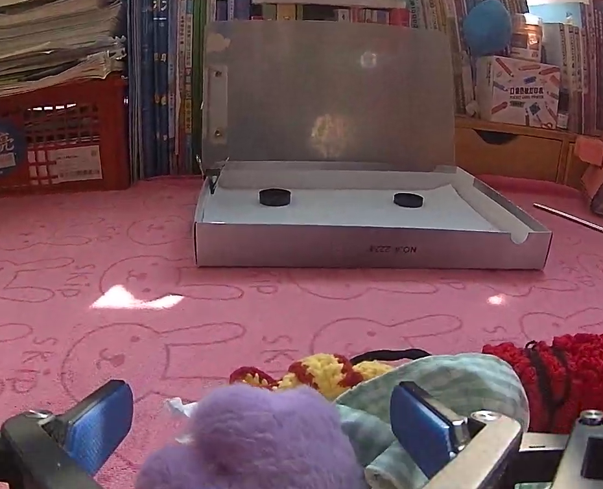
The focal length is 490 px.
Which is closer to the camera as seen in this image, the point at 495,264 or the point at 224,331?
the point at 224,331

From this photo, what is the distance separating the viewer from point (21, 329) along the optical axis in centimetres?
26.5

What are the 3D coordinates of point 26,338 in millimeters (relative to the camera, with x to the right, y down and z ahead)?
(-166, 56, 257)

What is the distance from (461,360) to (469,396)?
1.6 cm

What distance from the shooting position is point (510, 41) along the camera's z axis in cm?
60.8

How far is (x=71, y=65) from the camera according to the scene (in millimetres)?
467

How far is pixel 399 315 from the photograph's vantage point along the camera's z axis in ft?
1.017

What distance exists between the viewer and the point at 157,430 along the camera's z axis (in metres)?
0.201

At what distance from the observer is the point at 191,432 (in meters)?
0.148

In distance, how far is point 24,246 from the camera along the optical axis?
389 mm

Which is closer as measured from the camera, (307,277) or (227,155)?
(307,277)

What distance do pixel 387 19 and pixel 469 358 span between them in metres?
0.547

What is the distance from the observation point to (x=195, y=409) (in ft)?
0.495

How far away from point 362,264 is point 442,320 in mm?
85

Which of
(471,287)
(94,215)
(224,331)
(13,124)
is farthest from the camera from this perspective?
(13,124)

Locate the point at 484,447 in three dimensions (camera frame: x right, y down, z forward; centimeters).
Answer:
(3.7, 3.9, 8.5)

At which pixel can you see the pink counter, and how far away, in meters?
(17, 322), 0.272 meters

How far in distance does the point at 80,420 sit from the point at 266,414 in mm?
65
